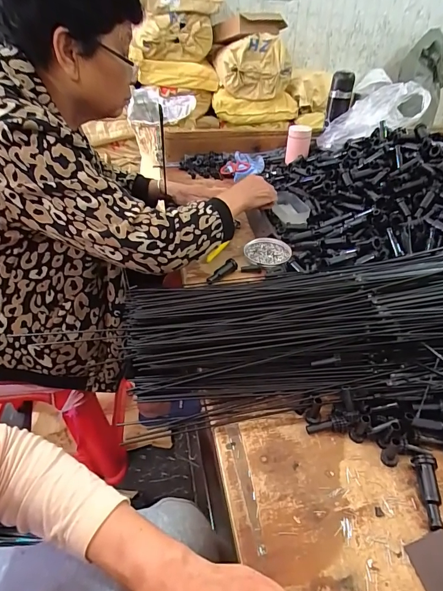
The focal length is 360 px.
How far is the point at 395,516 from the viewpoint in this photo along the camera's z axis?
344 mm

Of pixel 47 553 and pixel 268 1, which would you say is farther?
pixel 268 1

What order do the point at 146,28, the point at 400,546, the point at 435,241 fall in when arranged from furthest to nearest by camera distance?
the point at 146,28 > the point at 435,241 > the point at 400,546

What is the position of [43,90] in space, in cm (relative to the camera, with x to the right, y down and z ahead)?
(-27.3, -31.3, 57.1)

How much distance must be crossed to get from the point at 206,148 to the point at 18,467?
96.4cm

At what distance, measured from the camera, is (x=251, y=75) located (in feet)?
5.983

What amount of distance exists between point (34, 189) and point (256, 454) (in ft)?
1.535

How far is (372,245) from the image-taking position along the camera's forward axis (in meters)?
0.655

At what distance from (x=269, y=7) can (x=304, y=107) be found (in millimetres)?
636

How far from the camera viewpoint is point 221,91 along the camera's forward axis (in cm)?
196.6

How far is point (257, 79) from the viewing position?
6.103ft

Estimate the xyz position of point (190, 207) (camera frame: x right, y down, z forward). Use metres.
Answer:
(-0.052, -0.148, 0.619)

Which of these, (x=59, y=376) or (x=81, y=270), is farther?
(x=59, y=376)

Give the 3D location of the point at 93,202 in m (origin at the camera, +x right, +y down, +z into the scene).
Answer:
(-0.188, -0.136, 0.543)

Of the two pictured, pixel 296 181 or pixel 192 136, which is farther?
pixel 192 136

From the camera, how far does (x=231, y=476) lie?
0.377 m

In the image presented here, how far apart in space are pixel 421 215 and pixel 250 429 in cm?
52.8

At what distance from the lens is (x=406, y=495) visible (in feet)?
1.179

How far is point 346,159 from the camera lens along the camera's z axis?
2.789ft

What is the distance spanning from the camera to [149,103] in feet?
6.247

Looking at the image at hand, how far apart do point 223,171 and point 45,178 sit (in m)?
0.583

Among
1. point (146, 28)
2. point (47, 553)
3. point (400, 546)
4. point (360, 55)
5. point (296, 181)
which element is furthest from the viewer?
point (360, 55)

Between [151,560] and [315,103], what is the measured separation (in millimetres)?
2187
